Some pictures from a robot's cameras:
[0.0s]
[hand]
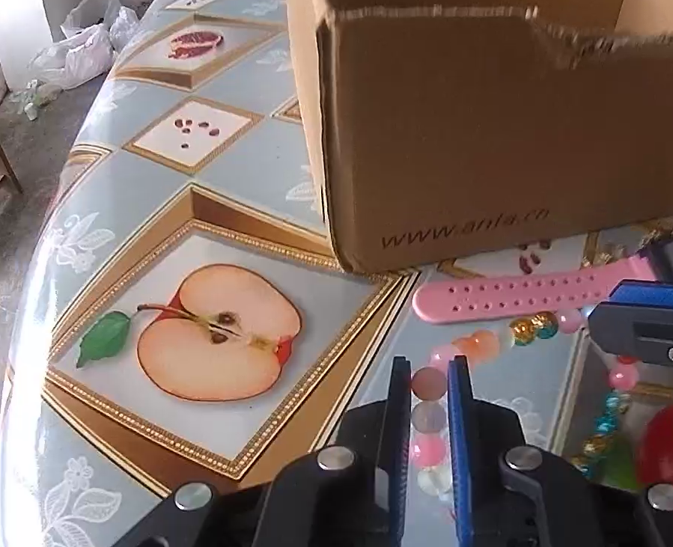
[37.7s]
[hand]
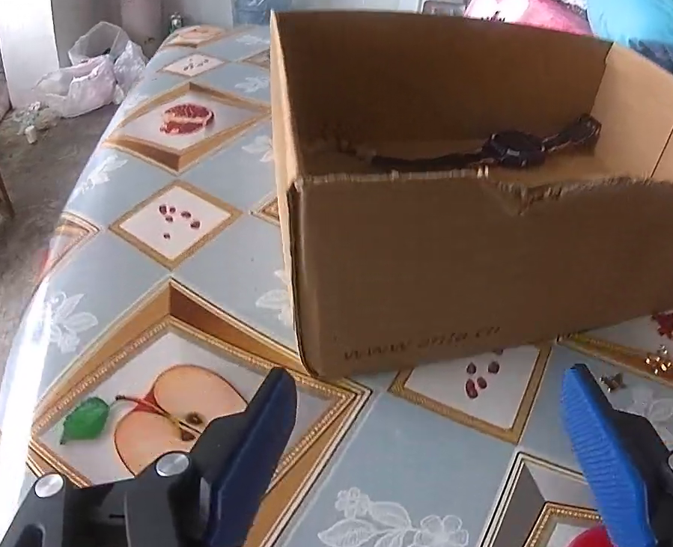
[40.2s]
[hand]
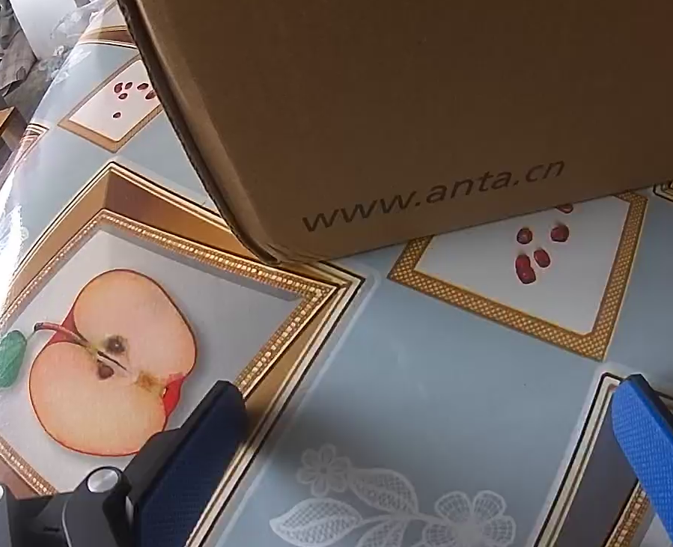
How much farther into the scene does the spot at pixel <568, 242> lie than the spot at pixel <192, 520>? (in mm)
approx. 45 millimetres

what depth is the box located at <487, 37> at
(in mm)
approx. 80 millimetres

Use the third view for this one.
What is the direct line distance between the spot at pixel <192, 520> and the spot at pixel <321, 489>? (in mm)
approx. 36 millimetres

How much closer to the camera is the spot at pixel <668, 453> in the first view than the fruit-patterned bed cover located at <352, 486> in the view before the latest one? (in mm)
63 millimetres

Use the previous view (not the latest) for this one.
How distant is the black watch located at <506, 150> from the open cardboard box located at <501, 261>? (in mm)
approx. 209 millimetres

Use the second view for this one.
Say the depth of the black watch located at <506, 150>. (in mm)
approx. 344 millimetres

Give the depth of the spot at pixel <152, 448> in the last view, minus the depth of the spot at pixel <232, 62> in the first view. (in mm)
-212 millimetres

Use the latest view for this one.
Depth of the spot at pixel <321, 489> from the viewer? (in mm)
approx. 109 millimetres

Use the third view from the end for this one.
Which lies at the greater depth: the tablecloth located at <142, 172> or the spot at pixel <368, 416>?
the tablecloth located at <142, 172>

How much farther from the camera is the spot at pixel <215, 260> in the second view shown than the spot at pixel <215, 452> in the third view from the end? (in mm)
133 millimetres

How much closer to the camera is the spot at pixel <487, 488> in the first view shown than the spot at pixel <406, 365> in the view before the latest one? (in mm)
155 millimetres

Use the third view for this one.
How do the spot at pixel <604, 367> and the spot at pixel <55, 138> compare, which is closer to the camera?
the spot at pixel <604, 367>

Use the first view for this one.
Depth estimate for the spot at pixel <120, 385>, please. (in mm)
approx. 152 millimetres

